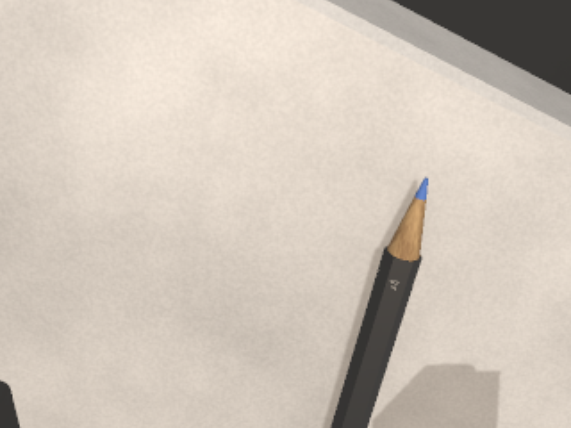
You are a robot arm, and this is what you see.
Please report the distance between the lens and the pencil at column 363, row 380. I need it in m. 0.20m.
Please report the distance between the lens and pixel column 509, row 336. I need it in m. 0.20m.
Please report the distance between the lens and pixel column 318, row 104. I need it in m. 0.18m.
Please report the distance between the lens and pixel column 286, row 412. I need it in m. 0.21m.
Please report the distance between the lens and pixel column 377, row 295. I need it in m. 0.19m.
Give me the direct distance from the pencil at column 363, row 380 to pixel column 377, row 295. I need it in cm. 2cm.
